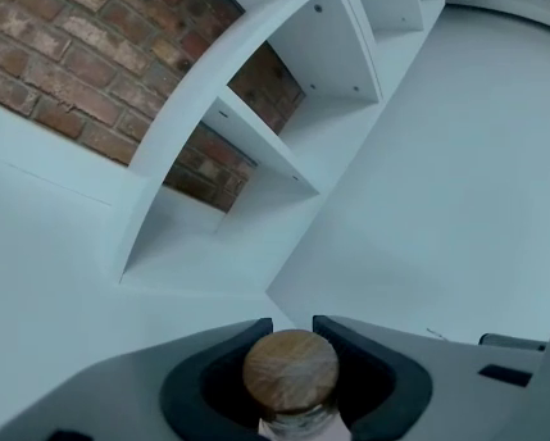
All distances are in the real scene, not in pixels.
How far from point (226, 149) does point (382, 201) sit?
54.0 centimetres

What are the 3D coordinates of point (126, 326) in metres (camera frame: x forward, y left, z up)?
(0.154, 0.151, -0.104)

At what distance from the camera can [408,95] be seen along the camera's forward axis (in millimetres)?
662

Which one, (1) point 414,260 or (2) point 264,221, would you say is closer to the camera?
(2) point 264,221

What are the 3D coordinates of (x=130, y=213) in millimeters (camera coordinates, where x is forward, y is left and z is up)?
(191, 163, 9)

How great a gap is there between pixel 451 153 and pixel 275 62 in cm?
65.9

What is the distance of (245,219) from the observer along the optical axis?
475 mm

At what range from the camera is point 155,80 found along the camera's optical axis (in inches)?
13.43

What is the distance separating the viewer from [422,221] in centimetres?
52.2

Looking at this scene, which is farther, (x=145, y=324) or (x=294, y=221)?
(x=294, y=221)

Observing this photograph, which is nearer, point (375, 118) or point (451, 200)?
point (375, 118)

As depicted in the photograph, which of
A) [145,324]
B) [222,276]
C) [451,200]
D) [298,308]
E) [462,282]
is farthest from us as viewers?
[298,308]

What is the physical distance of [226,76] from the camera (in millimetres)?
173

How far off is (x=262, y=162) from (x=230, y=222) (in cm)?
17.7

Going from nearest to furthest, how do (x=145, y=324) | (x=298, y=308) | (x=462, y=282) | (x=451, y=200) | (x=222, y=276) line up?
(x=145, y=324), (x=222, y=276), (x=462, y=282), (x=451, y=200), (x=298, y=308)

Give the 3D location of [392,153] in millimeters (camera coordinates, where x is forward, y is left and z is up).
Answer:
(642, -445, 261)

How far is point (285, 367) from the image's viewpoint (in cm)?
6.0

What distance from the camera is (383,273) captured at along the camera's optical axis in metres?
0.548

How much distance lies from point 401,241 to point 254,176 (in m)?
0.497

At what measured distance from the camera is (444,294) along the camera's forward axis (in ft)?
1.394

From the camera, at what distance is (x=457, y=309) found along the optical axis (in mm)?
388

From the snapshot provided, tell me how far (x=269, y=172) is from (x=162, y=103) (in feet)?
1.000

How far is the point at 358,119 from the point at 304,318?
649 mm
